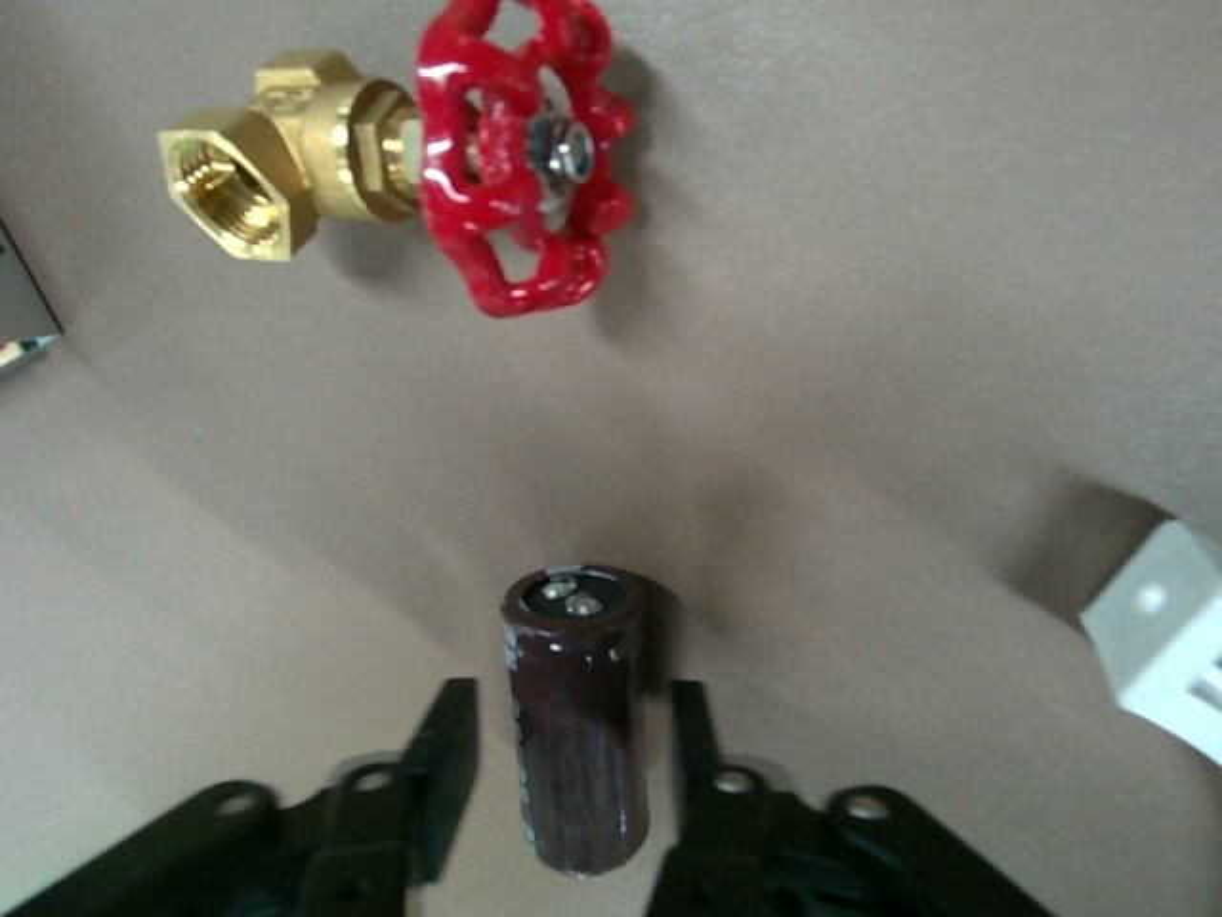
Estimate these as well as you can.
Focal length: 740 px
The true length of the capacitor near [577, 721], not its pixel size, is 6.6 cm.
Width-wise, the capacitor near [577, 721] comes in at 2.6 cm.
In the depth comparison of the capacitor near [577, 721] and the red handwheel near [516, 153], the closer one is the red handwheel.
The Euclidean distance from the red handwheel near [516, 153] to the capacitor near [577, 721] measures 10.3 cm.
